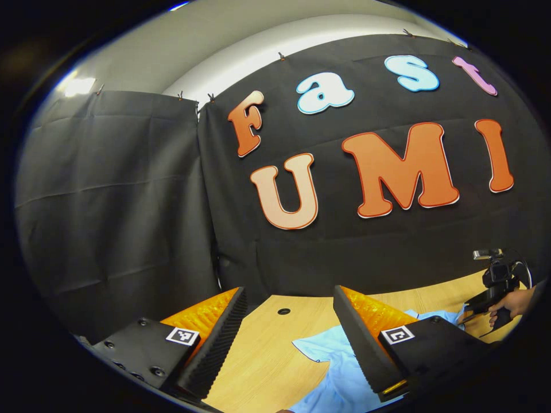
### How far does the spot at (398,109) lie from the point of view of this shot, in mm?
445 mm

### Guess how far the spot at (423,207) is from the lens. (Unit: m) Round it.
0.47 m

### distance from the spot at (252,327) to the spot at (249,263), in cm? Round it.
39 cm

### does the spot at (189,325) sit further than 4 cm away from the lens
yes

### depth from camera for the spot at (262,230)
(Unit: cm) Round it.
82 cm

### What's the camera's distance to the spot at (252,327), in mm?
568 mm

